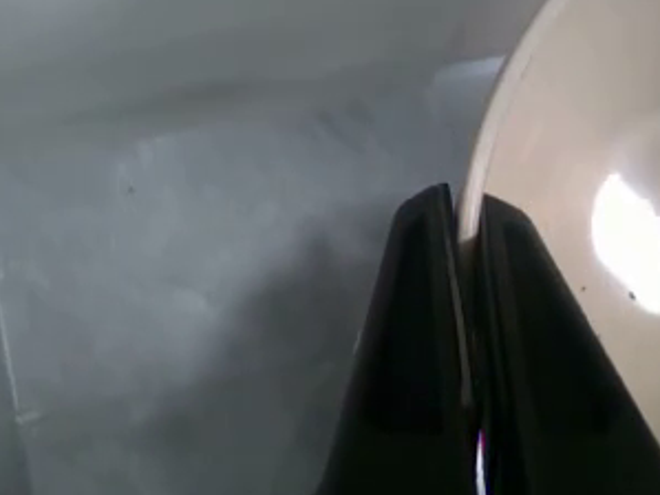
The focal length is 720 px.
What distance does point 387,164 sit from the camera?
729 mm

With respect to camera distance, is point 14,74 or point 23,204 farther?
point 23,204

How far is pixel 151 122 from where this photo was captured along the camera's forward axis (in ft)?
1.885

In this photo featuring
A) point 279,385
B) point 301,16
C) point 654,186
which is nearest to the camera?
point 654,186

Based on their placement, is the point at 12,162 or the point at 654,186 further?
the point at 12,162

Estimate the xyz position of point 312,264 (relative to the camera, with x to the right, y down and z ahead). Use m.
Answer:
(-0.015, 0.017, 0.719)

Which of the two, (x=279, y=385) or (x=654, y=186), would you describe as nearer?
(x=654, y=186)

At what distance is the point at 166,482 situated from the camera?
0.709 meters

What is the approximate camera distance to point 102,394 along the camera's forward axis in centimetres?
71.0

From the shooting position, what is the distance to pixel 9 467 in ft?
2.225

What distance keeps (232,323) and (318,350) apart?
0.087 metres

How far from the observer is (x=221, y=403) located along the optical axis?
71.0cm

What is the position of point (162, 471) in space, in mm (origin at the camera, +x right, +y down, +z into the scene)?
(-158, 215, 709)

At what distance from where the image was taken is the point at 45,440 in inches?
27.82

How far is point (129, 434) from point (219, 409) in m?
0.088

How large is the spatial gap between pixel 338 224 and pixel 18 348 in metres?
0.322

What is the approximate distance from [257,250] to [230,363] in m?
0.112

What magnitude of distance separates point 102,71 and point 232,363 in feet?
1.133

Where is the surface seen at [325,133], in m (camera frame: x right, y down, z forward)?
(-0.002, -0.114, 0.731)

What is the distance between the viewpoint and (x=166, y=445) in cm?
71.0

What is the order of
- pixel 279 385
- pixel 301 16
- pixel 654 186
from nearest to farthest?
1. pixel 654 186
2. pixel 301 16
3. pixel 279 385

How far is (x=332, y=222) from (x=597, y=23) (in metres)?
0.589

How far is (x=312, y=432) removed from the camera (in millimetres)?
711
